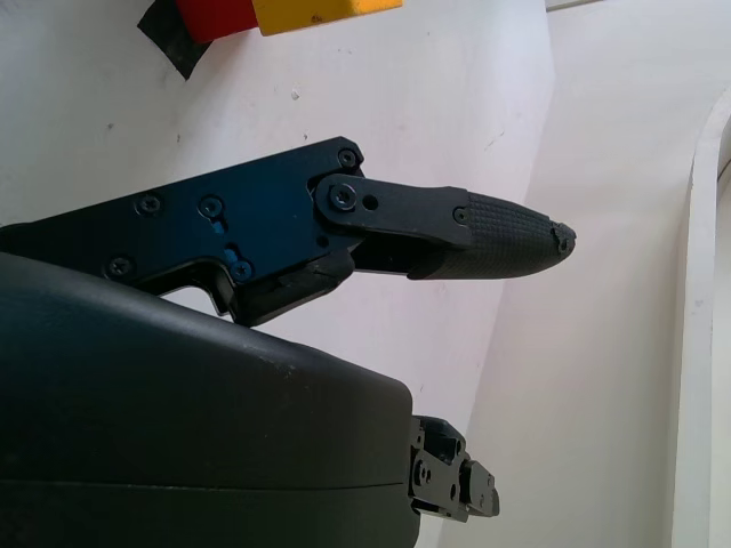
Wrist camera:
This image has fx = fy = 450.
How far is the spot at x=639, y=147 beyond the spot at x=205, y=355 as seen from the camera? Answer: 29.8 inches
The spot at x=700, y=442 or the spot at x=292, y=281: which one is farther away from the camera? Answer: the spot at x=700, y=442
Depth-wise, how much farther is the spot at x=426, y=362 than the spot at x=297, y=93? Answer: 7.0 inches
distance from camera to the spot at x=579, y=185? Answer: 32.8 inches
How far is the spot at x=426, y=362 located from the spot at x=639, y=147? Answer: 25.7 inches
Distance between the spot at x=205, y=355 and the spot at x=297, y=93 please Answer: 9.7 inches
